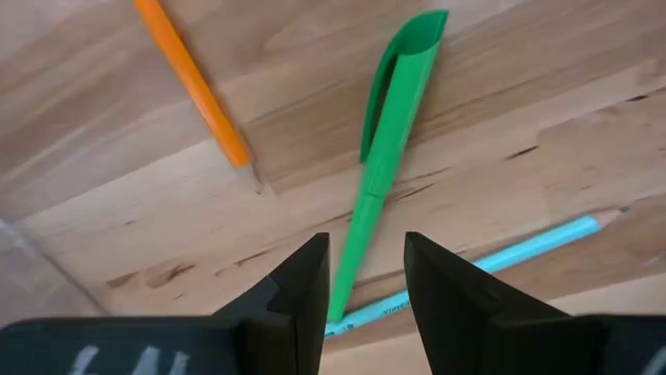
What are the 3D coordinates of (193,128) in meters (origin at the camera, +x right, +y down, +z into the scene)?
(-0.057, -0.023, 0.131)

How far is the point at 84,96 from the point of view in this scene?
12.7cm

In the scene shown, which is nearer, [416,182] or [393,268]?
[416,182]

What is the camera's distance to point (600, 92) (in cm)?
11.7

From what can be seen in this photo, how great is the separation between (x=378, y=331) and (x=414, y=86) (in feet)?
0.44

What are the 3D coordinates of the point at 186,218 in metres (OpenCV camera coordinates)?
(-0.069, 0.013, 0.152)

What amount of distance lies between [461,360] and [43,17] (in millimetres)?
163

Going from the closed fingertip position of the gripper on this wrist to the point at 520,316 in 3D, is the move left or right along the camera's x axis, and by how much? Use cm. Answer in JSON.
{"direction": "right", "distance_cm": 2.1}

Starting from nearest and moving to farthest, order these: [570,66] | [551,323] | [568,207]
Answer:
1. [551,323]
2. [570,66]
3. [568,207]

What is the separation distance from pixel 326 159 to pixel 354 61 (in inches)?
1.51

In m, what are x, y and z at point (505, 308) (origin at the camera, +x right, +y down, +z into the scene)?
(0.030, 0.022, 0.061)

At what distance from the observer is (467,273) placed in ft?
0.25

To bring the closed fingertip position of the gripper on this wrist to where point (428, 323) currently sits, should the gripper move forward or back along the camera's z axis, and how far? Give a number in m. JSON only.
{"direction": "back", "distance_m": 0.024}

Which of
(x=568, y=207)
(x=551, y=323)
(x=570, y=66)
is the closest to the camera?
(x=551, y=323)

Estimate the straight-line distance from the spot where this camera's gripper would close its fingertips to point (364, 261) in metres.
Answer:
0.05

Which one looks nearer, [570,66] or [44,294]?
[570,66]

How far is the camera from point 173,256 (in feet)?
0.54

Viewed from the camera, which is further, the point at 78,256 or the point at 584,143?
the point at 78,256

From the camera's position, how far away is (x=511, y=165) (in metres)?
0.13

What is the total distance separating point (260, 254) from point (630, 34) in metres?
0.16

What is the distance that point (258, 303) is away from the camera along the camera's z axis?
2.42 inches

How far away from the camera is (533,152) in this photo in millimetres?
129

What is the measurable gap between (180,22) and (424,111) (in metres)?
0.09

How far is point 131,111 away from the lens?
0.13 metres

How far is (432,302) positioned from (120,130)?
0.13 m

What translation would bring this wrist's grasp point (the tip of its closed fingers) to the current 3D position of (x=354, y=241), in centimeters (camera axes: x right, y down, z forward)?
(-0.4, 0.4, 3.5)

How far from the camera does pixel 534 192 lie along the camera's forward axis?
13.7cm
